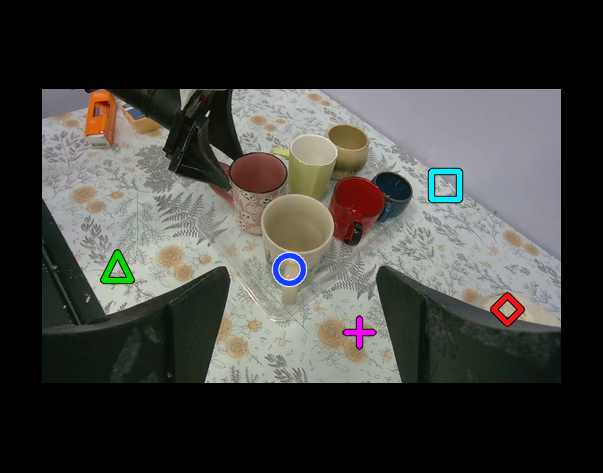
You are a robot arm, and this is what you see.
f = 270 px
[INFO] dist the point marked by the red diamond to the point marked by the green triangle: 21.9 inches
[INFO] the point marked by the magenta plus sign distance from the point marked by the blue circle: 7.0 inches
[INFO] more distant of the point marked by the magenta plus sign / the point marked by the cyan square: the point marked by the cyan square
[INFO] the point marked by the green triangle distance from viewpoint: 16.3 inches
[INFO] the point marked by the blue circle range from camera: 12.2 inches
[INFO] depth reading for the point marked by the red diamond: 12.8 inches
